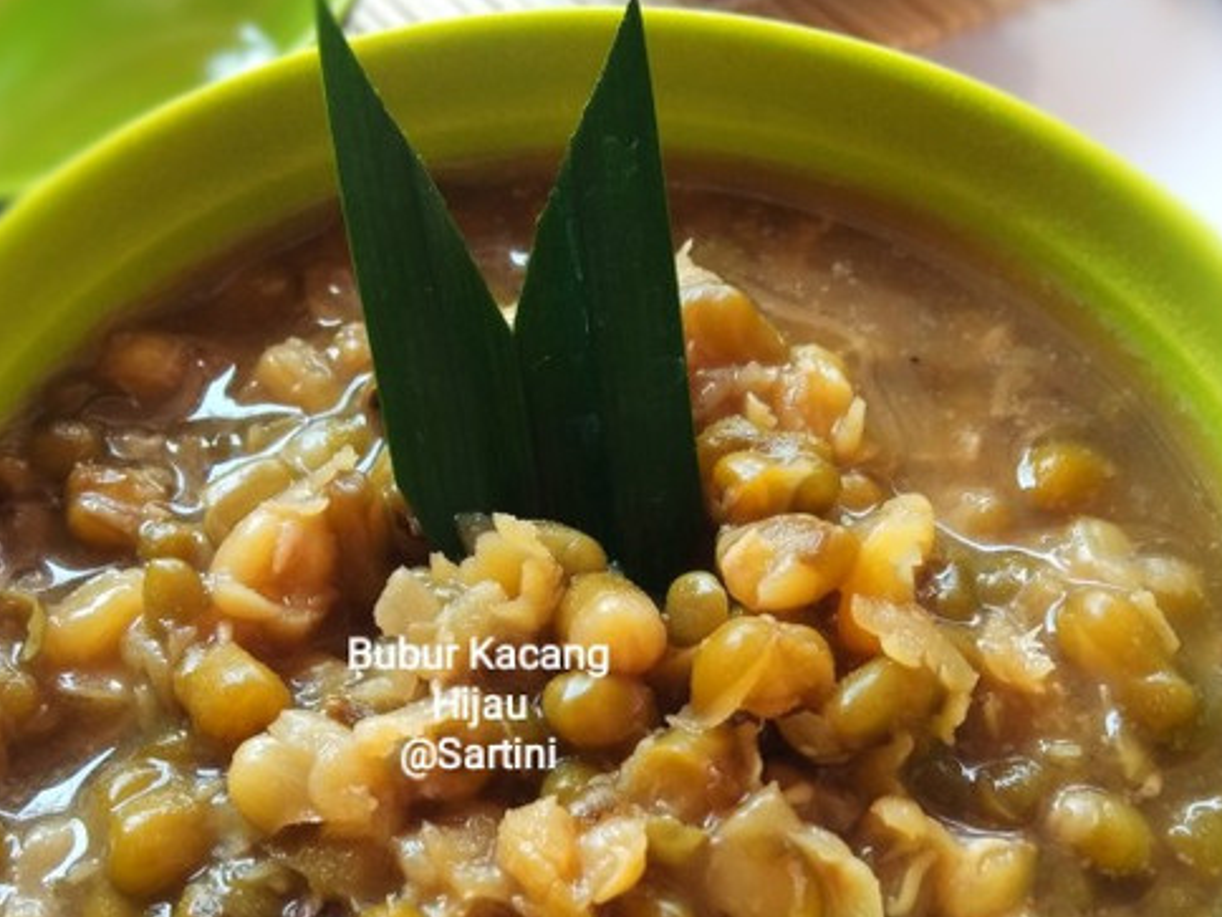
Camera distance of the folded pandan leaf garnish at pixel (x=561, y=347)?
Around 21.1 cm.
